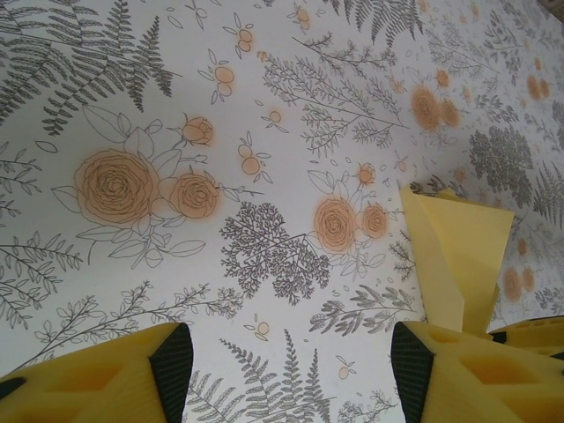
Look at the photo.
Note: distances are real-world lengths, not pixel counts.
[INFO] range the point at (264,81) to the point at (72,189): 14 cm
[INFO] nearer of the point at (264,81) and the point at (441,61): The point at (264,81)
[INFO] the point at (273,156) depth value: 23 cm
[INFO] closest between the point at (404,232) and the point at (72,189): The point at (72,189)
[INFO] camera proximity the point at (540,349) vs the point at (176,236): The point at (176,236)
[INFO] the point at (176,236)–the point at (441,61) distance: 34 cm
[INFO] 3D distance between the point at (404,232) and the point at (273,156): 14 cm
